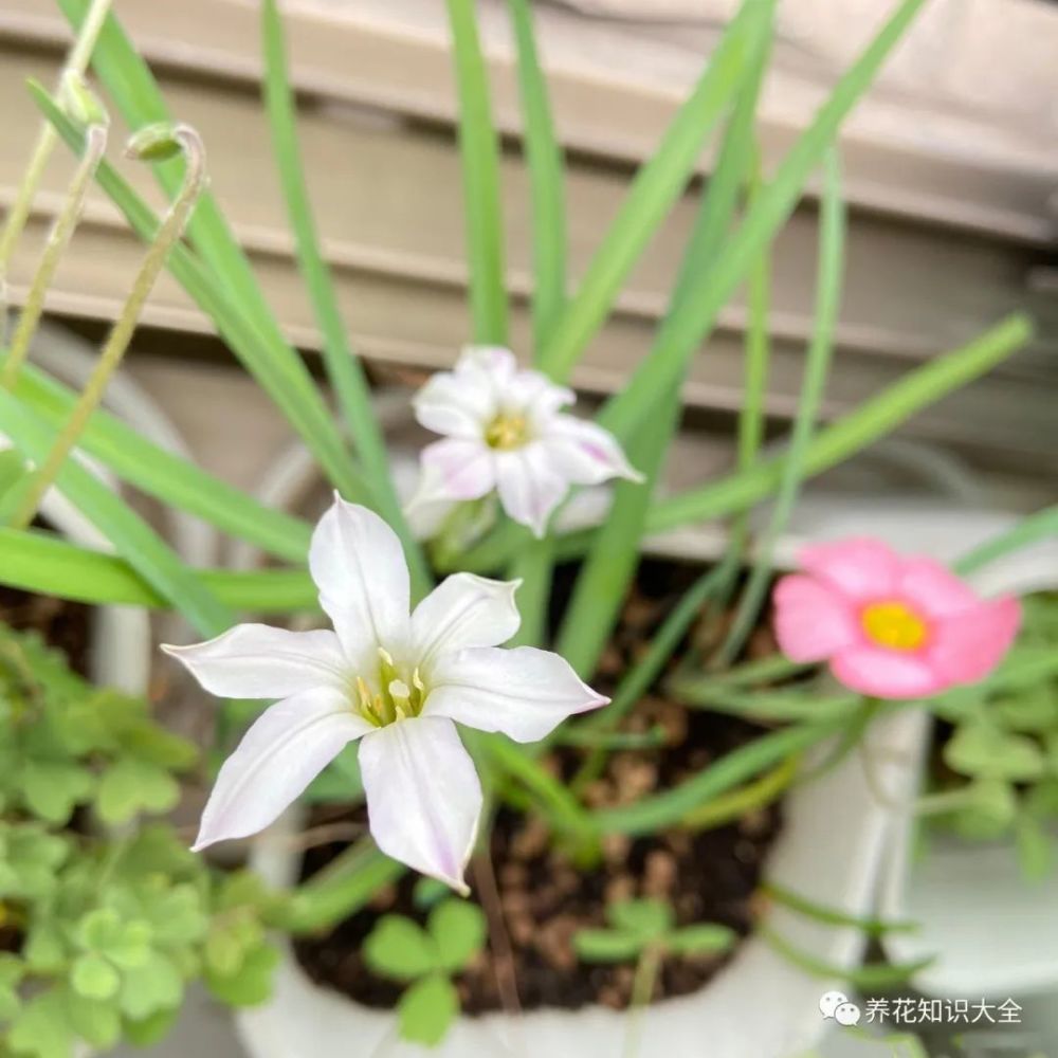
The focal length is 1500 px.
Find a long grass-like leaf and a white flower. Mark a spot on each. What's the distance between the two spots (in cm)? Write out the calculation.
Long grass-like leaf: pixel (804, 404), depth ≈ 21.5 cm
White flower: pixel (382, 696), depth ≈ 16.1 cm
Offset across the image ≈ 6.6 cm
Depth offset = 21.5 - 16.1 = 5.4 cm
Straight-line distance = sqrt(offset across the image^2 + depth offset^2) = sqrt(6.6^2 + 5.4^2) = 8.5 cm
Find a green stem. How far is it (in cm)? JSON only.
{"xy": [125, 318], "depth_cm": 15.9}
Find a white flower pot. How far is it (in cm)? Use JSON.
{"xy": [799, 856], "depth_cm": 24.8}
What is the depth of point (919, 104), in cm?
24.5
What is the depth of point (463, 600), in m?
0.153
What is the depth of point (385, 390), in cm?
26.9
